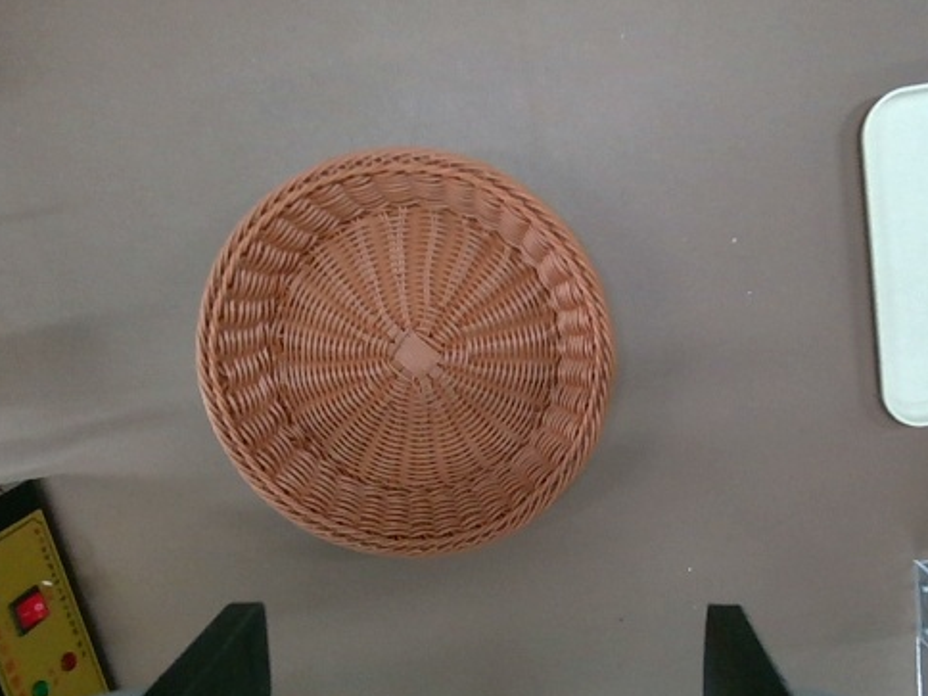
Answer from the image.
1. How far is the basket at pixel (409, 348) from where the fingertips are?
41.9 centimeters.
